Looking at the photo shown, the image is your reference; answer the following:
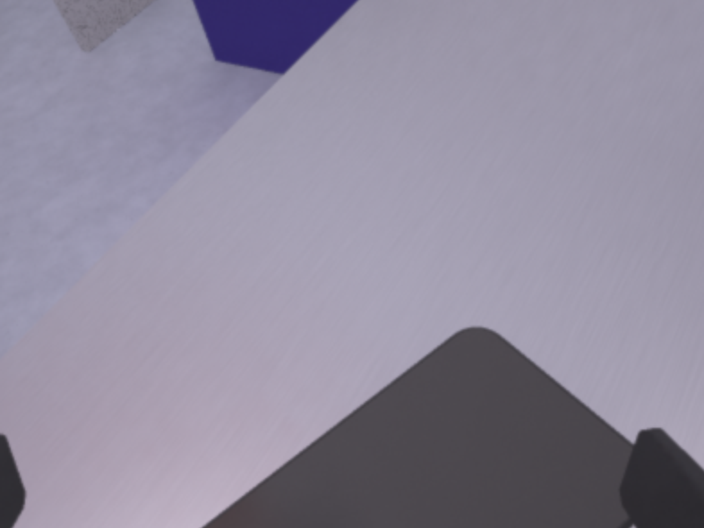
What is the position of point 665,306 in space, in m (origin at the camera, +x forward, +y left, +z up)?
(0.195, -0.105, -0.015)

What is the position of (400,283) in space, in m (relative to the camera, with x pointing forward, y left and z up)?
(0.219, -0.018, -0.008)

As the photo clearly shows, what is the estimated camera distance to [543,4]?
327 mm

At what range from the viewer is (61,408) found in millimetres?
206

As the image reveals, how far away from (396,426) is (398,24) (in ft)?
0.834

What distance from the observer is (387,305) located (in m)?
0.213

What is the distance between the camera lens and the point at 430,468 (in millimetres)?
163

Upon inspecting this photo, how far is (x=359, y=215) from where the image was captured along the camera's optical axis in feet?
0.809

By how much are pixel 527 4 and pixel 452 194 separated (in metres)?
0.151

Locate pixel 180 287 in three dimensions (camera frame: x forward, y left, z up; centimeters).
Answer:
(23.7, 7.4, -1.0)

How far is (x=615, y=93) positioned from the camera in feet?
0.883

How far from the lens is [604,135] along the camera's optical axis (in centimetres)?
25.3

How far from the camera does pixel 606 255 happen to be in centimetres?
21.2

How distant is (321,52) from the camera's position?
0.337 m
